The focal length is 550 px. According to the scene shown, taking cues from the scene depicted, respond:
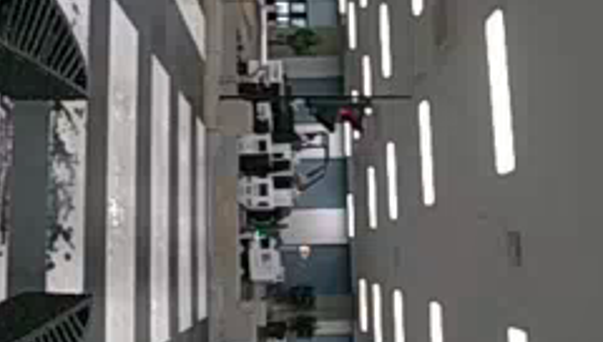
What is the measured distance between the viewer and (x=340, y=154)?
14.04m

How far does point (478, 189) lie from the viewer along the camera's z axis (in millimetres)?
4888

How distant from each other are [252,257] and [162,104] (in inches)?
204.40

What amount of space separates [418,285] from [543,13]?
4478 mm

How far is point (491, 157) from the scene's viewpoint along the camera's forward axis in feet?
15.11

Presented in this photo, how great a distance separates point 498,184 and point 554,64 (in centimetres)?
121.2

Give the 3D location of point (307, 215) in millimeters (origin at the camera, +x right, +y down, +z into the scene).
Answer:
(140, 1142, 14055)

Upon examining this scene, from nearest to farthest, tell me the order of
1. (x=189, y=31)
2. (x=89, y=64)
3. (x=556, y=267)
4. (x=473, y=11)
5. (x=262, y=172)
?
(x=89, y=64)
(x=556, y=267)
(x=473, y=11)
(x=189, y=31)
(x=262, y=172)

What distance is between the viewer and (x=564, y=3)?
3.37 m

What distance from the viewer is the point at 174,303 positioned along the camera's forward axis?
4659mm

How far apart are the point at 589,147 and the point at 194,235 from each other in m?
3.80

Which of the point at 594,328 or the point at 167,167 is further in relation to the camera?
the point at 167,167

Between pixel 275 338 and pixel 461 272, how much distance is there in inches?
366.05

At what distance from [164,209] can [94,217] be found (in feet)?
5.17

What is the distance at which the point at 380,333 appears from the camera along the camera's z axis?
10281 mm

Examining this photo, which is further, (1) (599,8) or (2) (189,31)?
(2) (189,31)

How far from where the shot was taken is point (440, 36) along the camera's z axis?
606.9 centimetres

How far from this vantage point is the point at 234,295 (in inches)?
282.98

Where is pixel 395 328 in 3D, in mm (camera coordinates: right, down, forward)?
(1510, 2545, 8799)

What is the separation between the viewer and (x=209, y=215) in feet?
21.89

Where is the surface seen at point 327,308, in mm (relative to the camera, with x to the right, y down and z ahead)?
(654, 3503, 13847)

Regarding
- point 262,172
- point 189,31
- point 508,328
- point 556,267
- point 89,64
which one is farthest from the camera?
point 262,172
